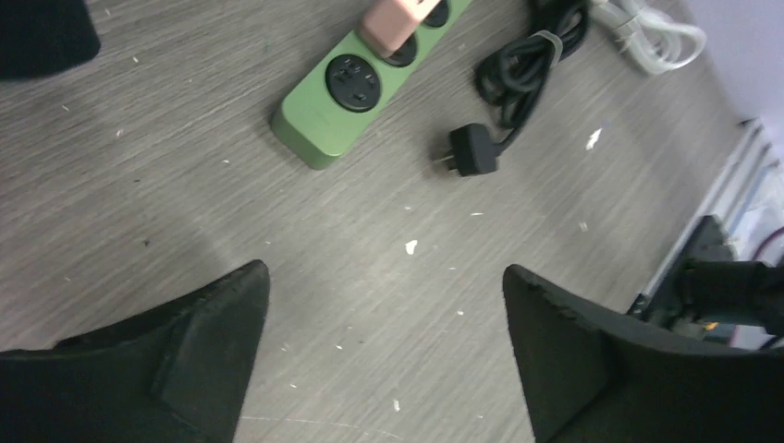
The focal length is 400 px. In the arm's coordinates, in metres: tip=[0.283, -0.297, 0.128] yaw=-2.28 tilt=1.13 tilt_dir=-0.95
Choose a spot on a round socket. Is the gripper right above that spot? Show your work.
Round socket: at (352, 77)
Spot straight below the gripper: (306, 284)
Gap right in the picture ≈ 0.012 m
Gap up in the picture ≈ 0.121 m
Picture right, in the arm's axes = (cos(yaw), sin(yaw)) = (cos(-2.28), sin(-2.28)) = (-0.651, -0.759)
Picture up, in the arm's axes = (-sin(yaw), cos(yaw)) = (0.759, -0.651)
Move = gap right × picture right + gap up × picture up = 0.012 × (-0.651, -0.759) + 0.121 × (0.759, -0.651) = (0.084, -0.088) m
New position = tip + move = (0.283, -0.297) + (0.084, -0.088) = (0.367, -0.385) m
Length of the move = √(0.084² + (-0.088)²) = 0.122 m
Lined up (within 0.02 m)? 0.122 ≥ 0.02, so no
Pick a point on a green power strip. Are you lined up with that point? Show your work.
Green power strip: at (317, 126)
Spot straight below the gripper: (306, 284)
Gap right in the picture ≈ -0.007 m, ignoring height (the point only appears right of the landing spot because of the viewpoint)
Gap up in the picture ≈ 0.088 m
Picture right, in the arm's axes = (cos(yaw), sin(yaw)) = (cos(-2.28), sin(-2.28)) = (-0.651, -0.759)
Picture up, in the arm's axes = (-sin(yaw), cos(yaw)) = (0.759, -0.651)
Move = gap right × picture right + gap up × picture up = -0.007 × (-0.651, -0.759) + 0.088 × (0.759, -0.651) = (0.071, -0.052) m
New position = tip + move = (0.283, -0.297) + (0.071, -0.052) = (0.354, -0.349) m
Length of the move = √(0.071² + (-0.052)²) = 0.088 m
Lined up (within 0.02 m)? 0.088 ≥ 0.02, so no
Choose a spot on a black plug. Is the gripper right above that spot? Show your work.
Black plug: at (471, 157)
Spot straight below the gripper: (306, 284)
Gap right in the picture ≈ 0.094 m
Gap up in the picture ≈ 0.084 m
Picture right, in the arm's axes = (cos(yaw), sin(yaw)) = (cos(-2.28), sin(-2.28)) = (-0.651, -0.759)
Picture up, in the arm's axes = (-sin(yaw), cos(yaw)) = (0.759, -0.651)
Move = gap right × picture right + gap up × picture up = 0.094 × (-0.651, -0.759) + 0.084 × (0.759, -0.651) = (0.003, -0.126) m
New position = tip + move = (0.283, -0.297) + (0.003, -0.126) = (0.286, -0.423) m
Length of the move = √(0.003² + (-0.126)²) = 0.126 m
Lined up (within 0.02 m)? 0.126 ≥ 0.02, so no
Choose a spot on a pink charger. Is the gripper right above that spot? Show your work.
Pink charger: at (393, 18)
Spot straight below the gripper: (306, 284)
Gap right in the picture ≈ 0.021 m
Gap up in the picture ≈ 0.141 m
Picture right, in the arm's axes = (cos(yaw), sin(yaw)) = (cos(-2.28), sin(-2.28)) = (-0.651, -0.759)
Picture up, in the arm's axes = (-sin(yaw), cos(yaw)) = (0.759, -0.651)
Move = gap right × picture right + gap up × picture up = 0.021 × (-0.651, -0.759) + 0.141 × (0.759, -0.651) = (0.093, -0.108) m
New position = tip + move = (0.283, -0.297) + (0.093, -0.108) = (0.376, -0.405) m
Length of the move = √(0.093² + (-0.108)²) = 0.143 m
Lined up (within 0.02 m)? 0.143 ≥ 0.02, so no
